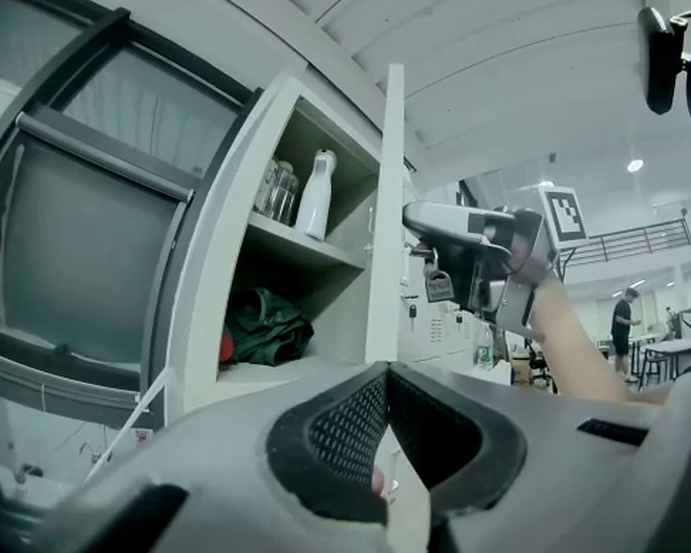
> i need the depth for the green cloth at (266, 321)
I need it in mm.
345 mm
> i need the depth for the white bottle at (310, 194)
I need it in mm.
383 mm
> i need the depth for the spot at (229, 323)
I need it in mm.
355 mm
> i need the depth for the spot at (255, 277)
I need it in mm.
577 mm
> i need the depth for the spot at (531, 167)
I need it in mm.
3134 mm
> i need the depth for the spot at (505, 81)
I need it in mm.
775 mm
